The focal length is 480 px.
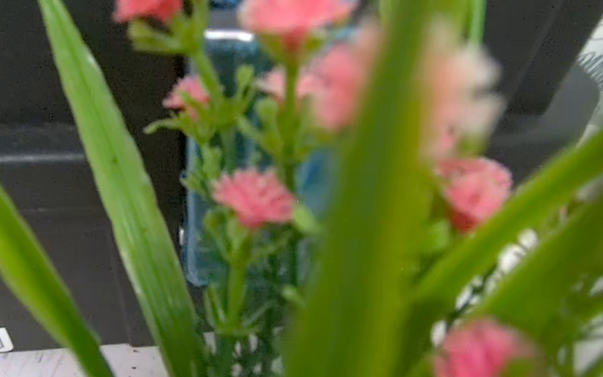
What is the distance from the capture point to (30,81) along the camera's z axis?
8.8 centimetres

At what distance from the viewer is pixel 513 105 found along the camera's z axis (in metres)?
0.126

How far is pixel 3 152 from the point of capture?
91 millimetres

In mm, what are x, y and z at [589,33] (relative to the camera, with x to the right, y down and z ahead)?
(57, -28, 119)

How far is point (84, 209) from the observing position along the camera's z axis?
111 millimetres

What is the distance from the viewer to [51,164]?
0.094m

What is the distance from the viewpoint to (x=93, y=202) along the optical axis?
10.6 cm

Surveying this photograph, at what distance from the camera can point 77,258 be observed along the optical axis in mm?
132

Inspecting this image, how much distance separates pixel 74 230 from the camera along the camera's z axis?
122 mm

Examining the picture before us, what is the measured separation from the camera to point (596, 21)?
0.117 meters
